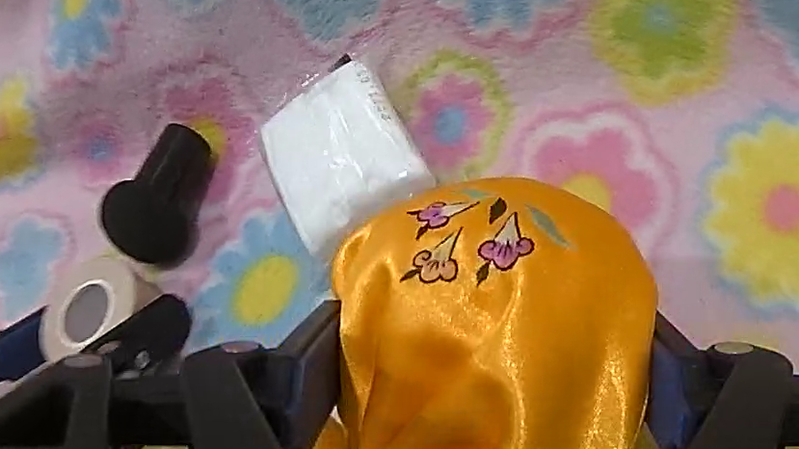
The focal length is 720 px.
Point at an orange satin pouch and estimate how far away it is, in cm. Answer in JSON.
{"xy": [491, 354], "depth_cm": 10.6}
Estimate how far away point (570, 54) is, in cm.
24.7
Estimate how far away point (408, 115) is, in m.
0.265
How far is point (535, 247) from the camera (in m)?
0.114
